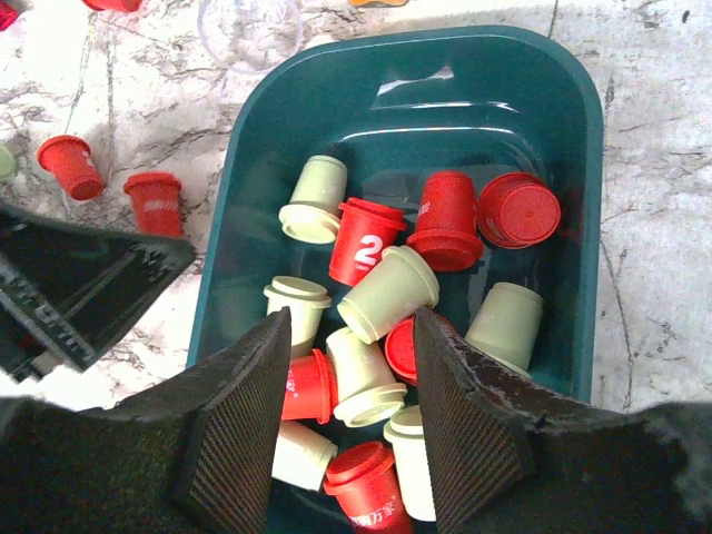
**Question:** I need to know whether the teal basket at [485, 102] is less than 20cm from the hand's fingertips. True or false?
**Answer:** true

